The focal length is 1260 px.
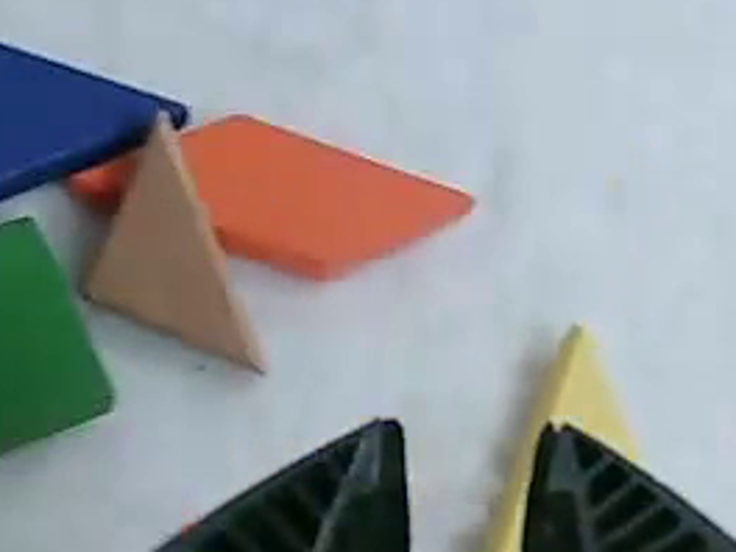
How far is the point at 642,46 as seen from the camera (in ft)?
0.96

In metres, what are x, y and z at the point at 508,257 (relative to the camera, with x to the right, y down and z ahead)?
(0.029, -0.004, 0.256)

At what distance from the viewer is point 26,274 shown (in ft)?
0.70

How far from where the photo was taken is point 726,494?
0.826 feet

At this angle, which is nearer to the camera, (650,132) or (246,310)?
(246,310)

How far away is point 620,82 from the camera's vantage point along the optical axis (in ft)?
0.94

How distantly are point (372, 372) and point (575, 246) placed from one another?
5.6cm

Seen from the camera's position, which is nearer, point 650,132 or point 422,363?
point 422,363

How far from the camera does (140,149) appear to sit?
0.785 feet

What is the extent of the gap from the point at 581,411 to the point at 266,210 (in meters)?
0.07

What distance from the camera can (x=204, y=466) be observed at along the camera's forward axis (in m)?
0.22

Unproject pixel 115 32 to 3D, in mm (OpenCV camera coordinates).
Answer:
(-49, -47, 247)

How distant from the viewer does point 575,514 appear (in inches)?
4.31

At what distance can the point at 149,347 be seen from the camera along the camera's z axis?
0.739ft

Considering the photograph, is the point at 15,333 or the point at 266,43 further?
the point at 266,43

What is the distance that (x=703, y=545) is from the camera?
0.10m

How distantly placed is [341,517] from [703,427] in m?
0.16

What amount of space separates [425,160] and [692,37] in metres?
0.08

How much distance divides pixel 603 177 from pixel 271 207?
0.08 meters

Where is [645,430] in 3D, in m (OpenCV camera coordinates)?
(0.055, 0.031, 0.251)

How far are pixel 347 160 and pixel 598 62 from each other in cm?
7.2
